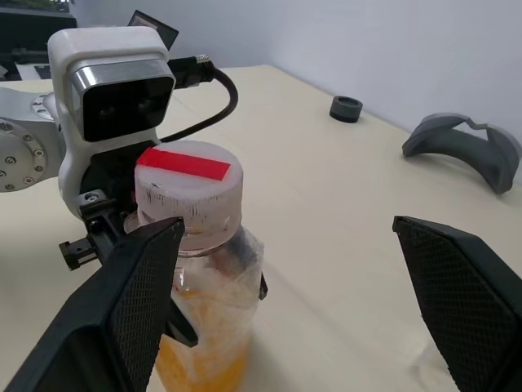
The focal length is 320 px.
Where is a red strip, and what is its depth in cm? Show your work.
Location: (186, 163)
Opposite edges: (141, 155), (226, 172)
Apparent size = sqrt((226 - 141)**2 + (172 - 155)**2) = 87 px
True size ~ 3.7 cm
Distance from the camera = focal length * true size / apparent size = 320 * 3.7 / 87 = 13.6 cm
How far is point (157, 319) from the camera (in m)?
0.078
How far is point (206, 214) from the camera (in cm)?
11.9
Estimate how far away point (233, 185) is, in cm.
12.3
